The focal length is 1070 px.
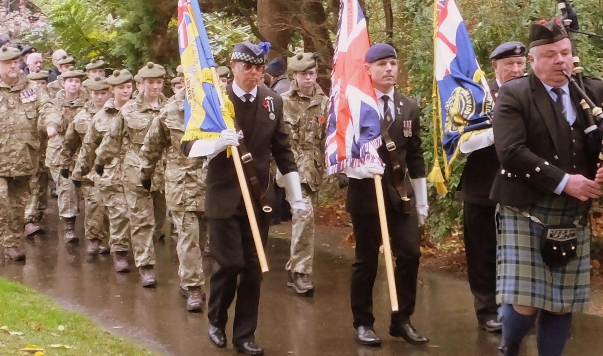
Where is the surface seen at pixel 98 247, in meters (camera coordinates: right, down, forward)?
(-2.24, 0.77, 11.70)

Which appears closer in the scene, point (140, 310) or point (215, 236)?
point (215, 236)

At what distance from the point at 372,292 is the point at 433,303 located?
0.91 meters

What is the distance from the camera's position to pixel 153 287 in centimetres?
1001

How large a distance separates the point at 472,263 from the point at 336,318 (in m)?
1.23

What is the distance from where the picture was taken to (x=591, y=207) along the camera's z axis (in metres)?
6.20

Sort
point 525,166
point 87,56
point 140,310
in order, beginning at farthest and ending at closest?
point 87,56, point 140,310, point 525,166

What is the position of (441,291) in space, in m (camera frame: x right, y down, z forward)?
(1.25, 1.02, 9.63)

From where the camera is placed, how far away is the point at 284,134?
7976mm

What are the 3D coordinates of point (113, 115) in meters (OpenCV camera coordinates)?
(-1.95, -0.65, 11.01)

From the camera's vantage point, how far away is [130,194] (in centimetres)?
1028

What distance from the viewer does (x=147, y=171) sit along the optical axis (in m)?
9.19

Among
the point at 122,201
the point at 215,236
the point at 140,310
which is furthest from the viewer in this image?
the point at 122,201

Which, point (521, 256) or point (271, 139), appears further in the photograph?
point (271, 139)

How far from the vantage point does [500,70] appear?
7859mm

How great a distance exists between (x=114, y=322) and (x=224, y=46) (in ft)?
34.6

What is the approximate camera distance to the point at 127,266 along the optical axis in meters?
10.8

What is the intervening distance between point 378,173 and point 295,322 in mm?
1852

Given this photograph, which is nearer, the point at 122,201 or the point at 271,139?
the point at 271,139

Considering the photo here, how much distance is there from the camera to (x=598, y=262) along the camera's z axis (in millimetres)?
9908

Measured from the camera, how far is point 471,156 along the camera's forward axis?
8187 millimetres

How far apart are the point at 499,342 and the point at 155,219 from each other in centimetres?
450

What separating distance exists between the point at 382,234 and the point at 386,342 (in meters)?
0.96
